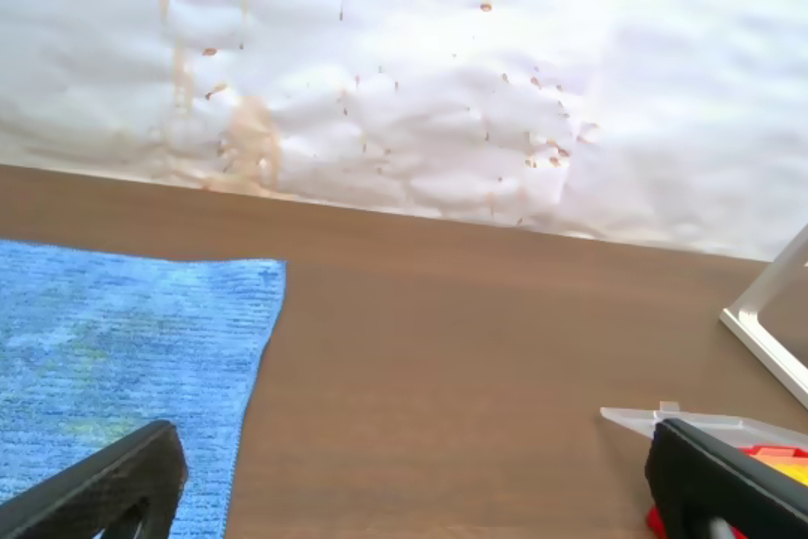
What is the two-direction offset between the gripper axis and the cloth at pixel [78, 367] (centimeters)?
left: 22.8 cm, down: 12.5 cm
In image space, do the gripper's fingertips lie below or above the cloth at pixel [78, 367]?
below
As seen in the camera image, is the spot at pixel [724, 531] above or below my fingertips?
below
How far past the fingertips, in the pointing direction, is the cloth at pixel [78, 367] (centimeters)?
17.2 cm
